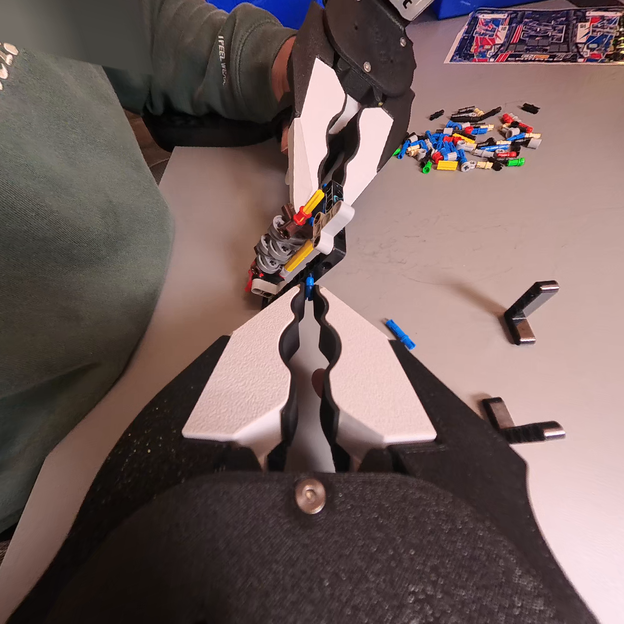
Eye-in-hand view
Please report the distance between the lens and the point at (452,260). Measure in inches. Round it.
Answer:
About 8 inches
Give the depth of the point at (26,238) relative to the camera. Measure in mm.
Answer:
About 152 millimetres
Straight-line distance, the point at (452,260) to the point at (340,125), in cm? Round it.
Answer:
About 13 centimetres
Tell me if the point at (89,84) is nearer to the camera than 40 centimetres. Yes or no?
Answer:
Yes
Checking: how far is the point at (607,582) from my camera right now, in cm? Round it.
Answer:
About 11 centimetres
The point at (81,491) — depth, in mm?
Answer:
About 157 millimetres
